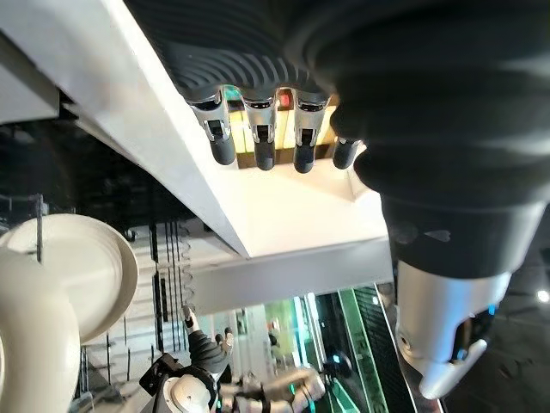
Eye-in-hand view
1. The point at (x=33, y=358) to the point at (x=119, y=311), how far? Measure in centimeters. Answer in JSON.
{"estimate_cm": 25.9}
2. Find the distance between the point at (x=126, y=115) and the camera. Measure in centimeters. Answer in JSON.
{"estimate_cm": 14.9}
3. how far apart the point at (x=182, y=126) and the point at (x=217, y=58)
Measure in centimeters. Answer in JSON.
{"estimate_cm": 12.3}
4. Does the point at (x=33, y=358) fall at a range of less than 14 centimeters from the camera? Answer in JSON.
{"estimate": false}
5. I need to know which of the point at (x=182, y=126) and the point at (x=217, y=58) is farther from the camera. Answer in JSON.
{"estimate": "point at (x=182, y=126)"}
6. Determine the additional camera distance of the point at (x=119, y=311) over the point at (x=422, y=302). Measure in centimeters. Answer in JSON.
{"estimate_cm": 36.9}
